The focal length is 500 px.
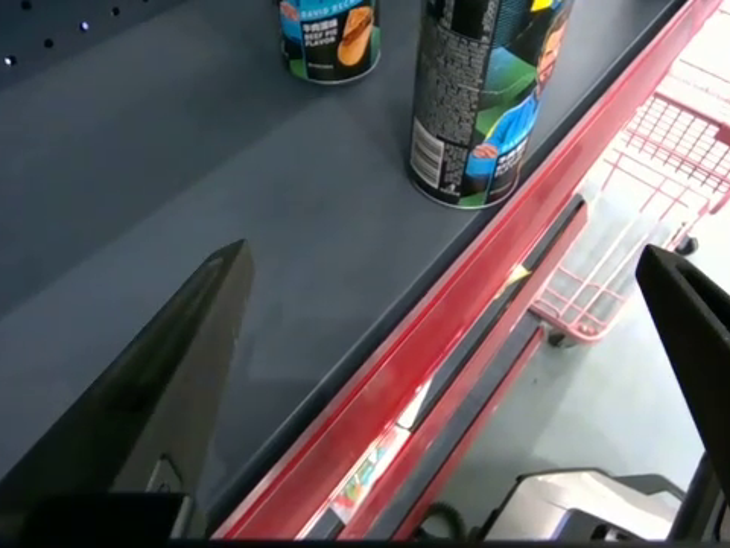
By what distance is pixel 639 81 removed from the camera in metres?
0.362

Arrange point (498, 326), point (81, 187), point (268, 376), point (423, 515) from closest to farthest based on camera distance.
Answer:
point (268, 376) → point (81, 187) → point (498, 326) → point (423, 515)

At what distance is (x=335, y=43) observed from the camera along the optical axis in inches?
12.58

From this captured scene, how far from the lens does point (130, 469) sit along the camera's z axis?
7.1cm

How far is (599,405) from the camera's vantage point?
3.977 feet

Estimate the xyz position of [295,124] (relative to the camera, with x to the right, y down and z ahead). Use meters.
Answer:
(-0.045, -0.097, 0.326)

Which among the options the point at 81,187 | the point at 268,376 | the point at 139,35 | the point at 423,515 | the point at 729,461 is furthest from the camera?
the point at 423,515

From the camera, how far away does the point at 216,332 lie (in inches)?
4.16

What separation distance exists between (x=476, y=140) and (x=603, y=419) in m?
1.176

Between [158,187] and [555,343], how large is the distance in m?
1.207

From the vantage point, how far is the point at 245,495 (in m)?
0.208

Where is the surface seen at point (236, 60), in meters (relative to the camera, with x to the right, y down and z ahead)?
(-0.090, -0.150, 0.356)

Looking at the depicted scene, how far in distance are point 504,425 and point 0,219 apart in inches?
43.96

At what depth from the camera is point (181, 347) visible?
0.092m

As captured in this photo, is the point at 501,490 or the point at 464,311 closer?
the point at 464,311

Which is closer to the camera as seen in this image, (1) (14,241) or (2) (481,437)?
(1) (14,241)

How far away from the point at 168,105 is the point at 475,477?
3.421 feet

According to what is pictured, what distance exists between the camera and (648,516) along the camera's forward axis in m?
0.868

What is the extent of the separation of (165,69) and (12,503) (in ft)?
1.119

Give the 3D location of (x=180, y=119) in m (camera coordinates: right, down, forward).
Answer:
(-0.116, -0.097, 0.324)

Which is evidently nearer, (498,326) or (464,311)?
(464,311)

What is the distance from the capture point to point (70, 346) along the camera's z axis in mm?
243

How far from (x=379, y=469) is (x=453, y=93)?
50.9 centimetres
